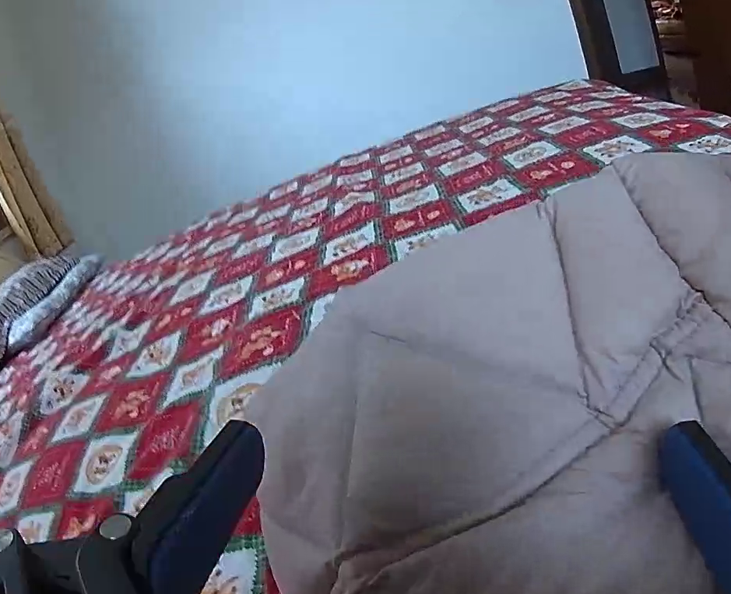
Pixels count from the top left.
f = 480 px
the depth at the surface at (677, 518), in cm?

The depth is 7.9 cm.

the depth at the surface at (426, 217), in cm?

Close to 60.1 cm.

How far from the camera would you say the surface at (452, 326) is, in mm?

It's about 130 mm away.

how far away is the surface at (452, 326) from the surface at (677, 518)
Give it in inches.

Just about 3.0 in.

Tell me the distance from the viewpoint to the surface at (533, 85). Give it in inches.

The depth is 75.8 in.

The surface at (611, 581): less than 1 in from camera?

No.

